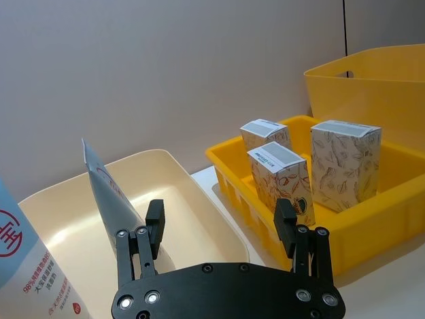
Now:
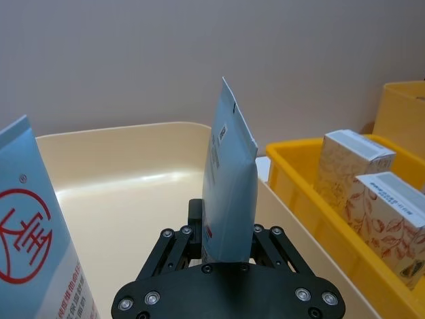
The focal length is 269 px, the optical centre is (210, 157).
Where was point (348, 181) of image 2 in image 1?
hidden
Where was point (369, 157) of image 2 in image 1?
[265, 135]
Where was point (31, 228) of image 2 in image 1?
[6, 230]
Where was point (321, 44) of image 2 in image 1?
[235, 59]
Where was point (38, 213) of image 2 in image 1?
[10, 222]
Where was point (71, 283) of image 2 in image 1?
[42, 263]
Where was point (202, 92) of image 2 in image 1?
[152, 125]
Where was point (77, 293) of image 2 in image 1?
[47, 270]
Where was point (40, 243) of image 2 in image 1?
[13, 238]
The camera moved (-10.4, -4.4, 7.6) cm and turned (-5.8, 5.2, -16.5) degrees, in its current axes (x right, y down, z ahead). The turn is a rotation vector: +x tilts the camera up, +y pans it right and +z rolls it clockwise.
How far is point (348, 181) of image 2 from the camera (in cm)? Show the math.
In image 1: hidden, so can't triangulate
Depth ≈ 27.6 cm
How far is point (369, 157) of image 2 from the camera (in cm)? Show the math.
In image 1: (265, 135)
Lens distortion: small
With the camera's turn undone = (265, 135) rotated by (5.8, -5.2, 16.5) degrees = (249, 121)
Parallax in x = 249 - 369 = -120 px
Pixels from centre = 249 - 210 = 39 px
Depth = (focal length · move right - pixels from centre · move ahead) / parallax = (269 · (-10.4) - 39 · 7.6) / (-120) = (-2797.6 - 296.4) / (-120) = -3094 / (-120) = 25.8 cm
